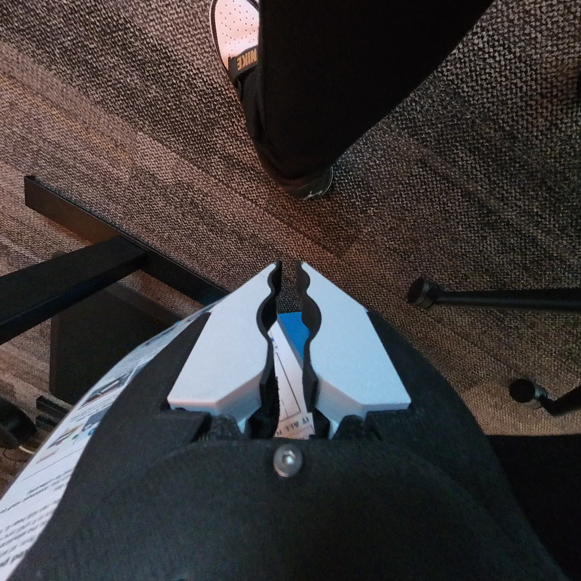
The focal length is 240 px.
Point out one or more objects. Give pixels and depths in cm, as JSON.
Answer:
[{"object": "printed sheet", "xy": [287, 377], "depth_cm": 18.6}]

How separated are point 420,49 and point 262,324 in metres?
0.193

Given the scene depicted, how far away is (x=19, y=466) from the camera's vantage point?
158.4cm

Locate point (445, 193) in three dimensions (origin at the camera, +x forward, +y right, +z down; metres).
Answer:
(0.458, 0.292, -0.182)

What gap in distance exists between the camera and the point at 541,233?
0.462m

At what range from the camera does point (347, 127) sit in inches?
9.16

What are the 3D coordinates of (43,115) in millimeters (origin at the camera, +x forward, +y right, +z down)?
(521, -529, -373)

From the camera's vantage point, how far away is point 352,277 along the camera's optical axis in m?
0.570

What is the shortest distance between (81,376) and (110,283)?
700 millimetres

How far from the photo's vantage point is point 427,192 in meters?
0.463

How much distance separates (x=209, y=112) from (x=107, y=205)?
13.68 inches

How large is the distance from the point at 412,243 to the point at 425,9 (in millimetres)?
432

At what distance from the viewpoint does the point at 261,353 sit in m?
0.077

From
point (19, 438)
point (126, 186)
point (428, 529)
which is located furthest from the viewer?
point (19, 438)

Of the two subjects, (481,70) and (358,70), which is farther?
(481,70)

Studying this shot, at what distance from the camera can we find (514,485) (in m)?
0.141

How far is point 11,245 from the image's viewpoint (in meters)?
0.711

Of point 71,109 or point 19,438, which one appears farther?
point 19,438
